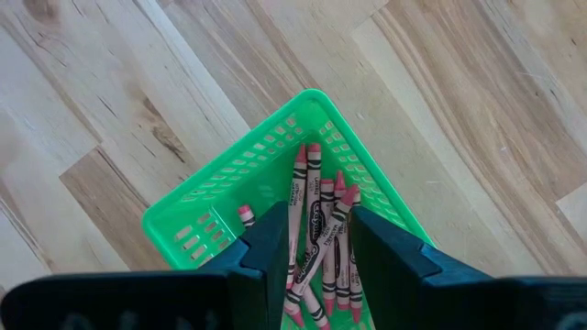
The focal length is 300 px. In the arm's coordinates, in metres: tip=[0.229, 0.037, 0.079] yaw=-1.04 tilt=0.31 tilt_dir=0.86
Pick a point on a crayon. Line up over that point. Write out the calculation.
Crayon: pixel (300, 165)
Where the gripper would land: (329, 185)
Error right in the image ≈ -0.019 m
Error up in the image ≈ 0.013 m
Image right, in the arm's axes = (cos(yaw), sin(yaw)) = (cos(-1.04), sin(-1.04)) = (0.506, -0.862)
Image up, in the arm's axes = (-sin(yaw), cos(yaw)) = (0.862, 0.506)
Move = error right · image right + error up · image up = -0.019 · (0.506, -0.862) + 0.013 · (0.862, 0.506) = (0.002, 0.023) m
New position = tip + move = (0.229, 0.037) + (0.002, 0.023) = (0.231, 0.060) m
Length of the move = √(0.002² + 0.023²) = 0.023 m
Lined up before moving (within 0.02 m)? 0.023 ≥ 0.02, so no
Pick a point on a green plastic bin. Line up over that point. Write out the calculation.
Green plastic bin: pixel (193, 225)
Where the gripper would land: (329, 185)
Error right in the image ≈ -0.080 m
Error up in the image ≈ -0.022 m
Image right, in the arm's axes = (cos(yaw), sin(yaw)) = (cos(-1.04), sin(-1.04)) = (0.506, -0.862)
Image up, in the arm's axes = (-sin(yaw), cos(yaw)) = (0.862, 0.506)
Move = error right · image right + error up · image up = -0.080 · (0.506, -0.862) + (-0.022) · (0.862, 0.506) = (-0.059, 0.058) m
New position = tip + move = (0.229, 0.037) + (-0.059, 0.058) = (0.170, 0.095) m
Length of the move = √((-0.059)² + 0.058²) = 0.083 m
Lined up before moving (within 0.02 m)? 0.083 ≥ 0.02, so no
